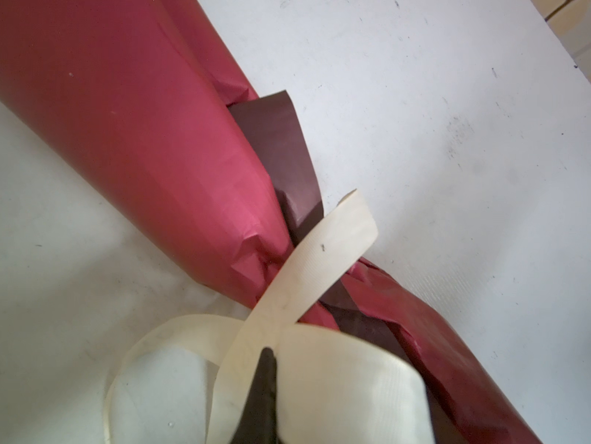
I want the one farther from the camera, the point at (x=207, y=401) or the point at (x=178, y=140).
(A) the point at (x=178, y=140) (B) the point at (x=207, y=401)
B
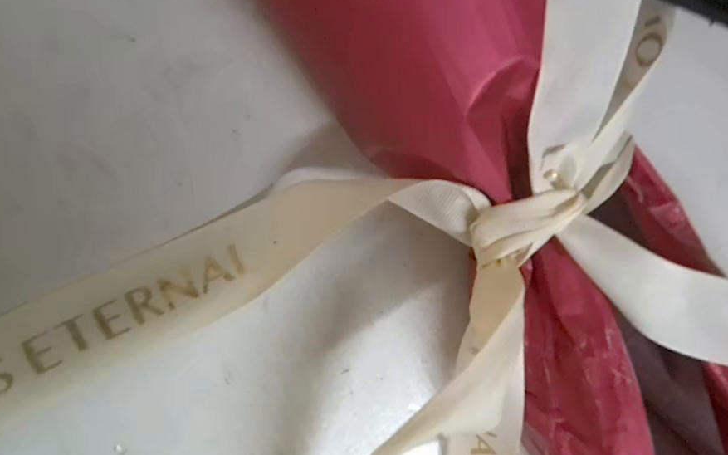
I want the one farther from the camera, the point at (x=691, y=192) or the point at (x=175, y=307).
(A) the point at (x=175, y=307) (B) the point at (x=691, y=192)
B
